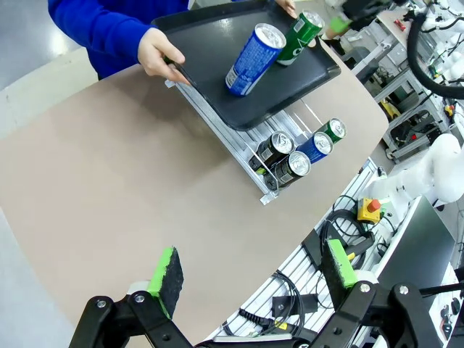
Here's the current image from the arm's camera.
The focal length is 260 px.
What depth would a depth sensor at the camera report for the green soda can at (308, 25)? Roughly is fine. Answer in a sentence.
From the viewpoint of this photo, the green soda can at (308, 25) is 449mm away.
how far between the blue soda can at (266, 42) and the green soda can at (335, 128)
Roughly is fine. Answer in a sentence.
Taking depth into account, the blue soda can at (266, 42) and the green soda can at (335, 128) are 274mm apart.
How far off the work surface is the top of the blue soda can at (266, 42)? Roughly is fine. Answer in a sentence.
The top of the blue soda can at (266, 42) is 275mm above the work surface.
